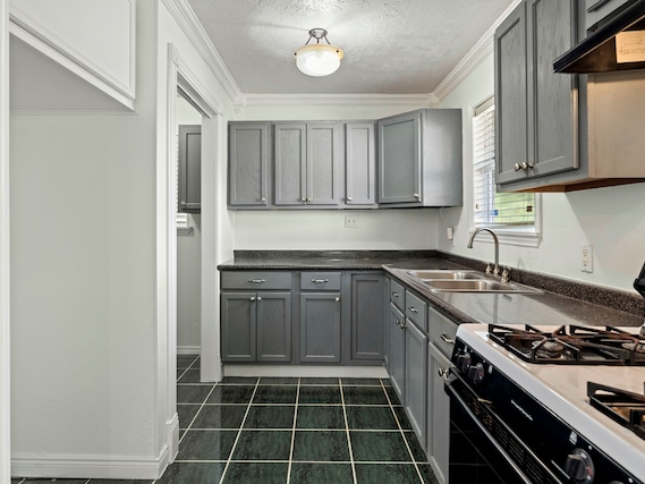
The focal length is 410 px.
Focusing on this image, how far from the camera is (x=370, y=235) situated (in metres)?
3.96

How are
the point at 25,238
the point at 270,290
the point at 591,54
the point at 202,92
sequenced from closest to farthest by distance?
the point at 591,54, the point at 25,238, the point at 202,92, the point at 270,290

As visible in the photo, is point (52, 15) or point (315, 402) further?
point (315, 402)

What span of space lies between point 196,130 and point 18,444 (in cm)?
264

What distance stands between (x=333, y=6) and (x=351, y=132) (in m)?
1.44

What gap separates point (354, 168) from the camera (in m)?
3.67

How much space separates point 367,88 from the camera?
3.64 metres

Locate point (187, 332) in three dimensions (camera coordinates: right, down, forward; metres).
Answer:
(-1.32, 0.88, 3.92)

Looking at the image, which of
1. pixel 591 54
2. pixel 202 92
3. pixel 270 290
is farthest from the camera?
pixel 270 290

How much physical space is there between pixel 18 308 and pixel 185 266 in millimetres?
1923

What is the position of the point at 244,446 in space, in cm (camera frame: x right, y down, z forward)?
(-45, 117, 231)

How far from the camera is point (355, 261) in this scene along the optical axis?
3.67 meters

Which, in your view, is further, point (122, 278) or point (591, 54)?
point (122, 278)

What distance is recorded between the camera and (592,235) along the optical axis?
69.4 inches

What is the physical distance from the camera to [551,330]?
1.26 meters

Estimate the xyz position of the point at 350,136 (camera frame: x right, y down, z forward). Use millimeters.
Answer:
(252, -948, 3651)

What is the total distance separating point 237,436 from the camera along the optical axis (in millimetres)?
2409

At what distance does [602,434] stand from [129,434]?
6.73 feet

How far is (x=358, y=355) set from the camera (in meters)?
3.32

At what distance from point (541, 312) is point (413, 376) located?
93 cm

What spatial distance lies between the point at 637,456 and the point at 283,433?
2.16m

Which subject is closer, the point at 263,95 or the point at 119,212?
the point at 119,212

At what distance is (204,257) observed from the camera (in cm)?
324
